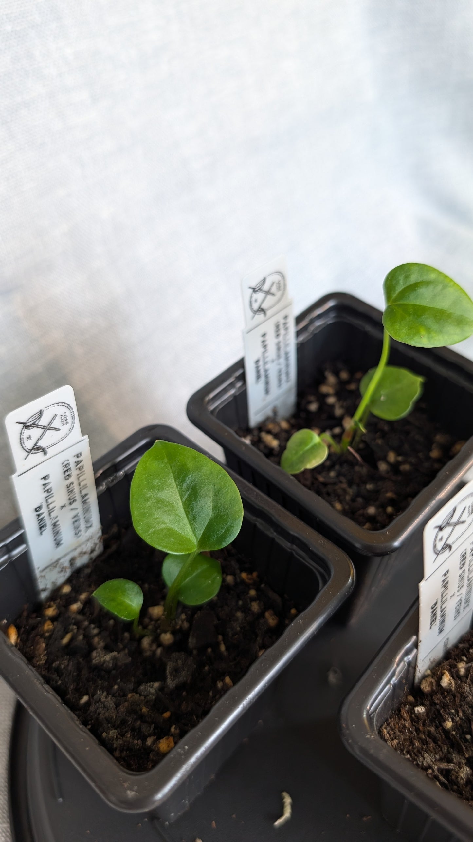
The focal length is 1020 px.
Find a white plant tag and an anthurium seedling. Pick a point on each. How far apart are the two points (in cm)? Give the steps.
White plant tag: pixel (54, 487), depth: about 26.9 cm
Anthurium seedling: pixel (185, 518), depth: about 25.7 cm
Gap across the image: about 3.6 cm
Depth gap = 26.9 - 25.7 = 1.2 cm
Total distance = sqrt(gap across the image^2 + depth gap^2) = sqrt(3.6^2 + 1.2^2) = 3.8 cm
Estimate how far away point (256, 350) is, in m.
0.318
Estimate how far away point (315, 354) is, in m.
0.367
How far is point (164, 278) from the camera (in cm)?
35.9
